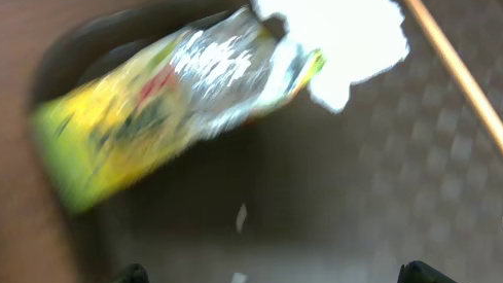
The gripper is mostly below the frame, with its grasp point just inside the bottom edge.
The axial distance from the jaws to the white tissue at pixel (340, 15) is 5.4 in.
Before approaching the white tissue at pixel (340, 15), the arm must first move 1.5 in to the right and 2.5 in up.
